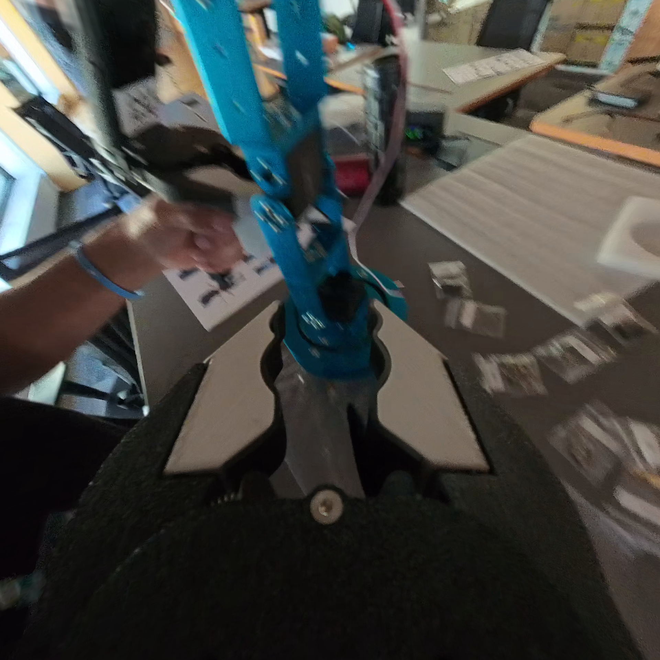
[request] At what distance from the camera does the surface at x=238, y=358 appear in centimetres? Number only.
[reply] 9.4
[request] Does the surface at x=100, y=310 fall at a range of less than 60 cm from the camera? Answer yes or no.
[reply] yes
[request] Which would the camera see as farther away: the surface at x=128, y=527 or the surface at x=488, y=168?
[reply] surface at x=488, y=168
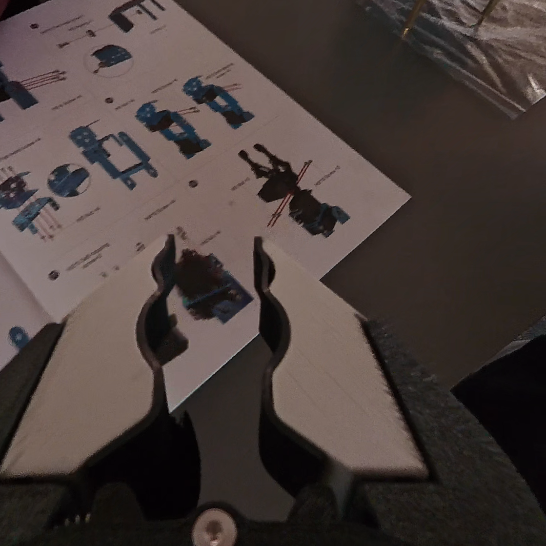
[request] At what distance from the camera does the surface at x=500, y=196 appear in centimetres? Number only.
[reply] 27.6
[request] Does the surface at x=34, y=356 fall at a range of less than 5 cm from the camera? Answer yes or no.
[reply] no
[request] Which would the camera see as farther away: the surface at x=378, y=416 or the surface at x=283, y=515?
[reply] surface at x=283, y=515
